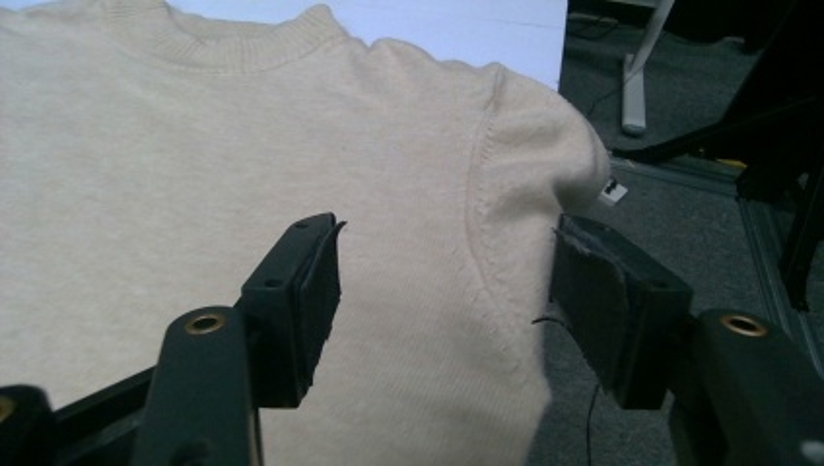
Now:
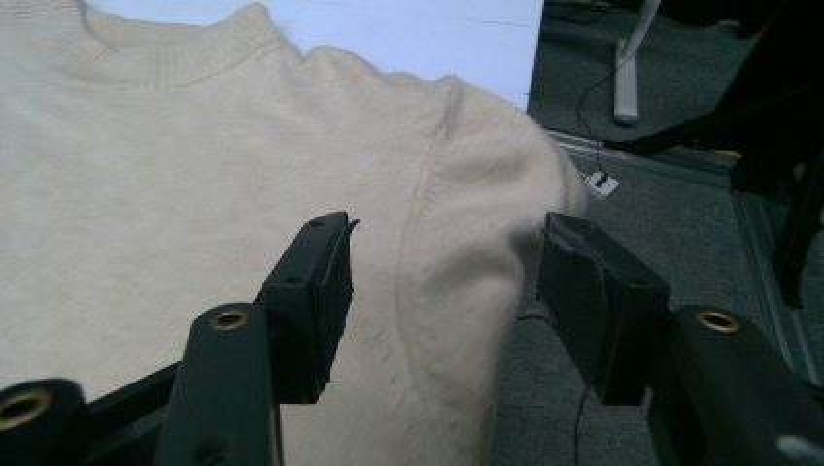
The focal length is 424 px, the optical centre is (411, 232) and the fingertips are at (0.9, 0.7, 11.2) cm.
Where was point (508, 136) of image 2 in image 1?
[545, 111]
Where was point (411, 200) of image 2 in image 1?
[470, 158]
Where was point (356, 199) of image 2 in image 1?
[424, 157]
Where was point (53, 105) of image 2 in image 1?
[159, 85]
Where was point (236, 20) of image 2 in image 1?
[305, 18]
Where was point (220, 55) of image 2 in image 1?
[294, 46]
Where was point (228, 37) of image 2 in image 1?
[299, 32]
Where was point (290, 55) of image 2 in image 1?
[356, 46]
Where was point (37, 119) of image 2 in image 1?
[147, 96]
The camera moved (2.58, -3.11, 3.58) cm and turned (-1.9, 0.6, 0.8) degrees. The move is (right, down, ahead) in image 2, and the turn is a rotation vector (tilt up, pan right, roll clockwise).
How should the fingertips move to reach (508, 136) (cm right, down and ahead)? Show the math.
In image 1: (545, 111)
Lens distortion: small
With the camera's turn undone = (545, 111) rotated by (1.9, -0.6, -0.8) degrees = (540, 94)
Shift in y = 94 - 136 = -42 px
Pixels from centre = 94 - 232 = -138 px
Depth = (focal length · move down - pixels from centre · move ahead) / shift = (424 · (-3.11) - (-138) · 3.58) / (-42) = (-1318.64 - (-494.04)) / (-42) = -824.6 / (-42) = 19.6 cm
Right of the camera = (x - centre x) · depth / focal length = (508 - 411) · 19.6 / 424 = 4.5 cm
Down from the camera = (y - centre y) · depth / focal length = (136 - 232) · 19.6 / 424 = -4.4 cm
From the fingertips = (right, down, depth) - fingertips = (4.5, -4.4, 19.6) - (0.9, 0.7, 11.2) = (3.6, -5.1, 8.4) cm
Would the fingertips close on that exact spot? no
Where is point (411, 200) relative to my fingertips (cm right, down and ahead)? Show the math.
In image 1: (470, 158)
Lens distortion: small
With the camera's turn undone = (470, 158) rotated by (1.9, -0.6, -0.8) degrees = (465, 143)
Shift in y = 143 - 200 = -57 px
Pixels from centre = 143 - 232 = -89 px
Depth = (focal length · move down - pixels from centre · move ahead) / shift = (424 · (-3.11) - (-89) · 3.58) / (-57) = (-1318.64 - (-318.62)) / (-57) = -1000.02 / (-57) = 17.5 cm
Right of the camera = (x - centre x) · depth / focal length = (411 - 411) · 17.5 / 424 = 0.0 cm
Down from the camera = (y - centre y) · depth / focal length = (200 - 232) · 17.5 / 424 = -1.3 cm
From the fingertips = (right, down, depth) - fingertips = (0.0, -1.3, 17.5) - (0.9, 0.7, 11.2) = (-0.9, -2.0, 6.3) cm
Would the fingertips close on that exact spot? no
